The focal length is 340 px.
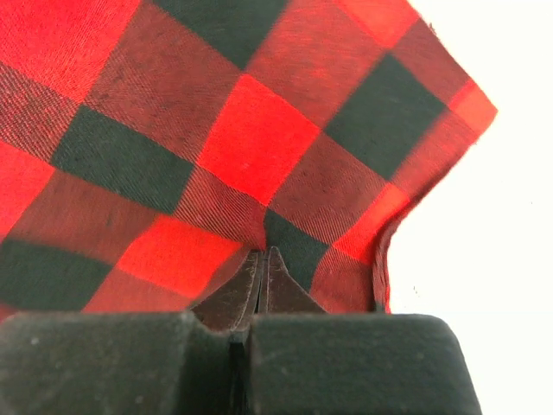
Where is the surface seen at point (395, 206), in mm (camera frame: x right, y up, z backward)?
(57, 2, -165)

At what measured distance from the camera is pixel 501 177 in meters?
0.178

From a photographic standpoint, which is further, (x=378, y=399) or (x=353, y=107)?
(x=353, y=107)

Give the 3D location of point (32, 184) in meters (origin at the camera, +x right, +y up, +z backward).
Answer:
(-0.091, 0.009, -0.124)

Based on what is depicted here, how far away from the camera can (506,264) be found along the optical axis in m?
0.211

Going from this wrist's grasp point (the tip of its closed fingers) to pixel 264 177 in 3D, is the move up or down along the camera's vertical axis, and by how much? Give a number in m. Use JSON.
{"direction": "up", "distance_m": 0.033}

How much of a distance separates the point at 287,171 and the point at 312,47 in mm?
50

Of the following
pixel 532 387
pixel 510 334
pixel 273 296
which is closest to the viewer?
pixel 273 296

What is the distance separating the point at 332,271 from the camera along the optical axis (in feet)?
0.551

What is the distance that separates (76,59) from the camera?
11.6 cm

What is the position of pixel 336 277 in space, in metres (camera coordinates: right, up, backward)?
(0.029, -0.034, -0.170)

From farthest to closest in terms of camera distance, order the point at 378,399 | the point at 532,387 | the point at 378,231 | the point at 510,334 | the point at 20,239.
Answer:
1. the point at 532,387
2. the point at 510,334
3. the point at 378,231
4. the point at 20,239
5. the point at 378,399

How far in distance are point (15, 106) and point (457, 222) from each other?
0.205 meters

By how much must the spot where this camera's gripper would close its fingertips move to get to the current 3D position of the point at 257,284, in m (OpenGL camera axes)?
(0.000, -0.002, 0.049)

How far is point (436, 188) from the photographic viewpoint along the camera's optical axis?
0.170m

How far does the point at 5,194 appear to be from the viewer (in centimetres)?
12.2

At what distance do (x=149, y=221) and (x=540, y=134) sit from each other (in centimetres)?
19.4

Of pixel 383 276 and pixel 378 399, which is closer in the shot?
pixel 378 399

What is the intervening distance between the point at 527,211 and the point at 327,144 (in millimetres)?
135

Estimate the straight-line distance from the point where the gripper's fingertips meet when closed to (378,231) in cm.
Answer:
6.0

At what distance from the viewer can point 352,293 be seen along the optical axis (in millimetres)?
176

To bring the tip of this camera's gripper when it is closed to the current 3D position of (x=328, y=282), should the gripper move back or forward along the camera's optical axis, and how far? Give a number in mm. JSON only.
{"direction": "forward", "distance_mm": 20}

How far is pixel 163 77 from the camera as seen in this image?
125mm

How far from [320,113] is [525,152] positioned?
0.117 m

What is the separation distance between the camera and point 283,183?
5.84 inches

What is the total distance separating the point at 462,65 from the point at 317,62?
0.215 feet
